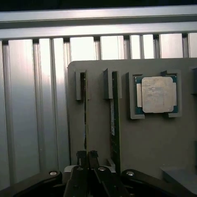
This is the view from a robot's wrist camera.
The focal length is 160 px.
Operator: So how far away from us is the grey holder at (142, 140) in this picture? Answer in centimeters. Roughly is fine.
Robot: Approximately 21 centimeters.
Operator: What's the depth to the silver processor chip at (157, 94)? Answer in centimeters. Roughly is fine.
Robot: It's roughly 19 centimeters from the lens.
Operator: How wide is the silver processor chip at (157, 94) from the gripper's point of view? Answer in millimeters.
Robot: Somewhere near 49 millimeters.
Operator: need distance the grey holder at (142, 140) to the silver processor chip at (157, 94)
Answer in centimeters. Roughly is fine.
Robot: roughly 6 centimeters
